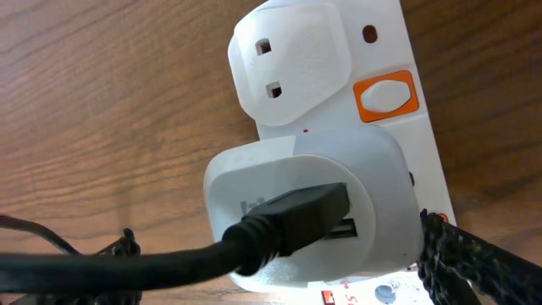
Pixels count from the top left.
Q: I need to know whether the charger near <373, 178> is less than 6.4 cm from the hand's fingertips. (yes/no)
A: Yes.
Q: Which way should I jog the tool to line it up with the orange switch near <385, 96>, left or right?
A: right
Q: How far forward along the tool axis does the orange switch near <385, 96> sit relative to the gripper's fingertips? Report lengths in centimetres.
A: 2.8
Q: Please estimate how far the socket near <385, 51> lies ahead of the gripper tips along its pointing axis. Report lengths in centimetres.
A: 3.4
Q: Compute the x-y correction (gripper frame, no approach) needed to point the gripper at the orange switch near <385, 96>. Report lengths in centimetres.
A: right: 4.3, up: 4.8
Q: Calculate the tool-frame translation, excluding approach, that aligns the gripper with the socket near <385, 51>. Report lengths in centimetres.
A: right: 4.3, up: 6.3
